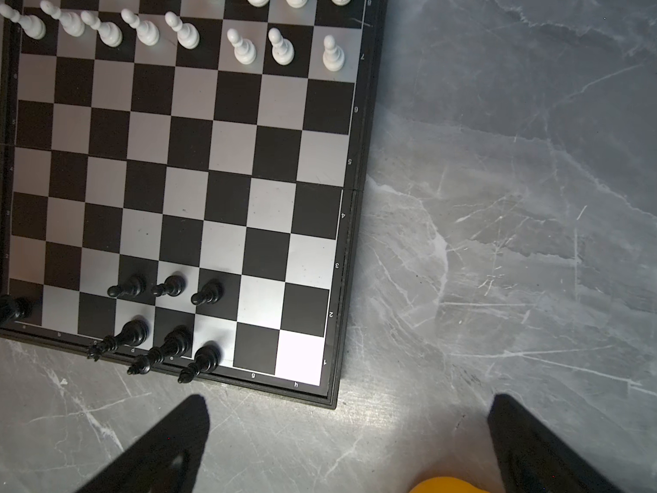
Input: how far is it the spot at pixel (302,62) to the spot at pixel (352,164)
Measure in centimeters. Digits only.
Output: 8.0
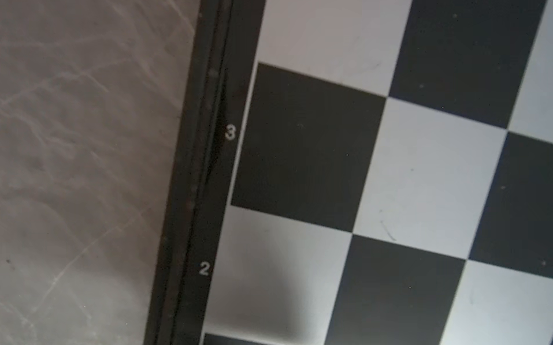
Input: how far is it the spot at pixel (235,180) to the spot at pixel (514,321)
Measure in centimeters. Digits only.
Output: 9.5
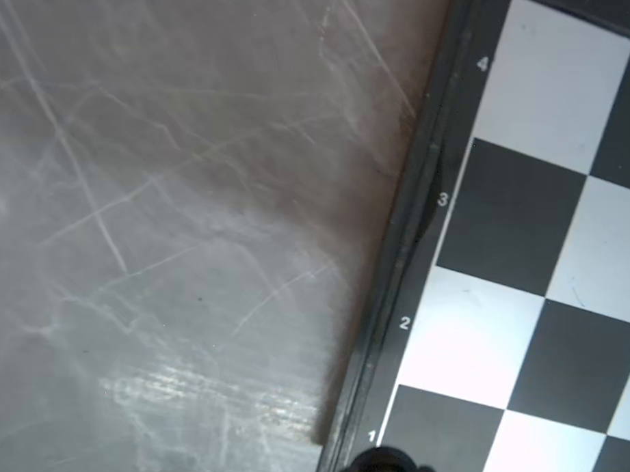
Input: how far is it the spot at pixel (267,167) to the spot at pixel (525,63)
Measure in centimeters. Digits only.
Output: 8.0
